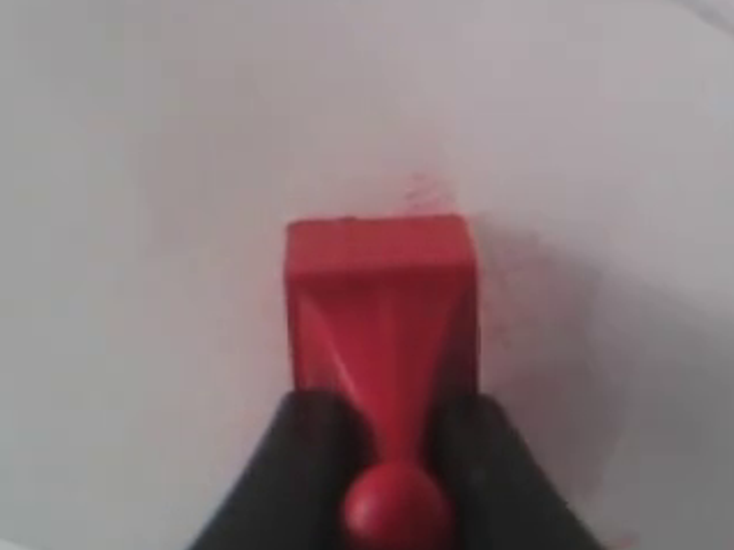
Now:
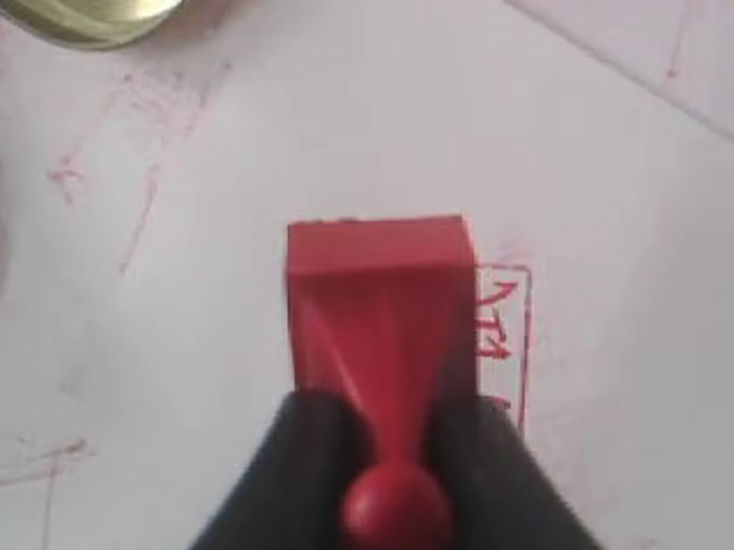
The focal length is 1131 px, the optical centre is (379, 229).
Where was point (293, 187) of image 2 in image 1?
[73, 73]
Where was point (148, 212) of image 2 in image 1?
out of view
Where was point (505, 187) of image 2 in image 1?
[338, 67]
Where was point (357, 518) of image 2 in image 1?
on the gripper
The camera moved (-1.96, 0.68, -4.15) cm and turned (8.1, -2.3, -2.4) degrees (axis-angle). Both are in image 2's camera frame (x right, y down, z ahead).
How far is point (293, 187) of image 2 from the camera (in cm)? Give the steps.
Match in image 1: (73, 73)
Lens distortion: small
Corrected for the turn = (73, 73) rotated by (-8.1, 2.3, 2.4) degrees = (127, 223)
Shift in x = 127 - 293 = -166 px
Pixels from centre = 127 - 379 = -252 px
Depth = (focal length * move right - pixels from centre * move ahead) / shift = (1131 * (-1.96) - (-252) * (-4.15)) / (-166) = (-2216.76 - 1045.8) / (-166) = -3262.56 / (-166) = 19.7 cm
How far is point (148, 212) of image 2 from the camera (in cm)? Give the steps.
Match in image 1: out of view, so can't triangulate
Estimated depth ≈ 20.8 cm
